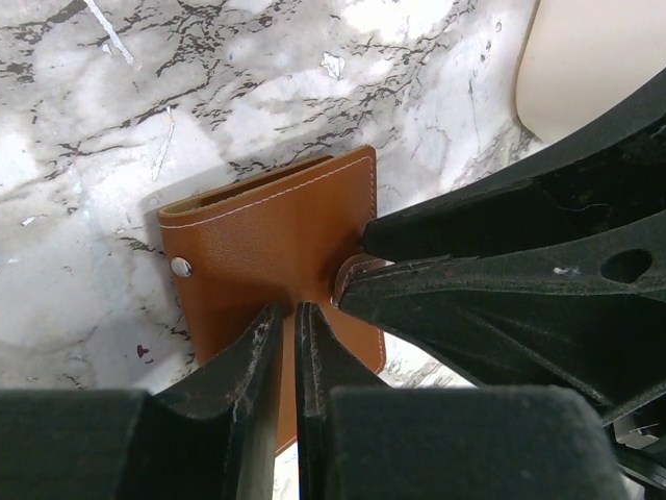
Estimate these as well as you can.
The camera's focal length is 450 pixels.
(1) How far am I from the brown card holder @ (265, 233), measured at the fingertips, in cm? Digits only.
Solution: 3
